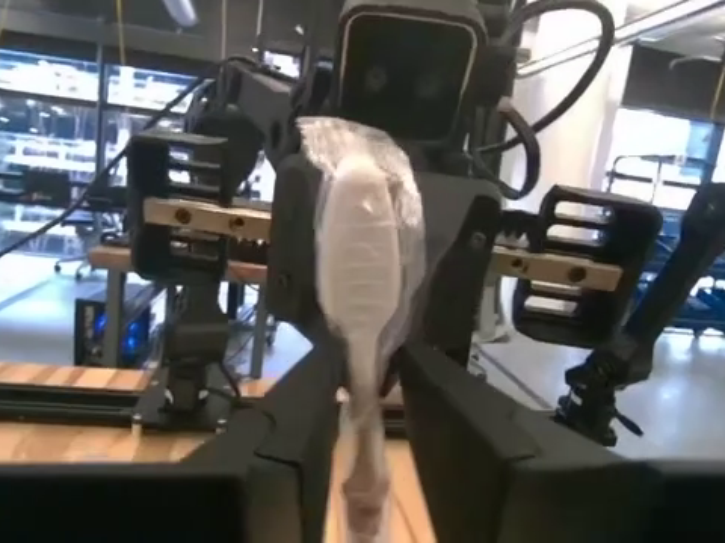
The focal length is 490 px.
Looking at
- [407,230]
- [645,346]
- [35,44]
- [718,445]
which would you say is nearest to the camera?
[407,230]

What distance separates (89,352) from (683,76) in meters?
5.598

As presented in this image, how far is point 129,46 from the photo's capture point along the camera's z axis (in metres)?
3.987

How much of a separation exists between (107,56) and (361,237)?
478.2 centimetres

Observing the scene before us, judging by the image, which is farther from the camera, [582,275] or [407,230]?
[582,275]

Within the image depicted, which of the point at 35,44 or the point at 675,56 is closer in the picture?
the point at 35,44

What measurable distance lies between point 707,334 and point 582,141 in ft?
7.642

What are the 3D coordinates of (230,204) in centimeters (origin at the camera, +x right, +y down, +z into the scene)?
(-5.0, -2.5, 18.1)

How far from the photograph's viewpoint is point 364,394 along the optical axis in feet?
0.333

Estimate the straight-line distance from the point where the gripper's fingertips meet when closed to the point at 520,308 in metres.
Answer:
0.103

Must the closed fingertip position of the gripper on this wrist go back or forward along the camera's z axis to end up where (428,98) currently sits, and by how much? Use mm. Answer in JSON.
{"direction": "forward", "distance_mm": 67}

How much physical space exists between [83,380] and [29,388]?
7.6 centimetres

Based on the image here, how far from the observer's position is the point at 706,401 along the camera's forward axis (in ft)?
11.543

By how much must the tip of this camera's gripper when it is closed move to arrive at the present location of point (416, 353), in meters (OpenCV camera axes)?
(0.008, -0.004, -0.011)

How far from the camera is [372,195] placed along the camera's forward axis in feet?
0.315

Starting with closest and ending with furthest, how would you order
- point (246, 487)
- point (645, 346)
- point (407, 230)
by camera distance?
1. point (246, 487)
2. point (407, 230)
3. point (645, 346)

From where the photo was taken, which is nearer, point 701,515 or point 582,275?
point 701,515

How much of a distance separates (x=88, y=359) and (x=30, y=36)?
318.9cm

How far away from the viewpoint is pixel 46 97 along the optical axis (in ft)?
12.821

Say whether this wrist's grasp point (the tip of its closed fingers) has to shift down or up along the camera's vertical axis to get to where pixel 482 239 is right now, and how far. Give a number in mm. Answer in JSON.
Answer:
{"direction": "up", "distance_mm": 31}

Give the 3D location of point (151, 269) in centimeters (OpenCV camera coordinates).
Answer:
(-8.3, -0.1, 18.6)

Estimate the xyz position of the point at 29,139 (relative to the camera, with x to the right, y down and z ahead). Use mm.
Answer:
(-2815, -1117, 3912)

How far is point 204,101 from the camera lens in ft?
1.541

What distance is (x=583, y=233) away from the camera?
0.185 meters

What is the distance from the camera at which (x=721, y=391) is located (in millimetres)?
3775

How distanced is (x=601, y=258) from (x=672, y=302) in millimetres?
610

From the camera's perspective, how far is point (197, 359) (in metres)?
0.624
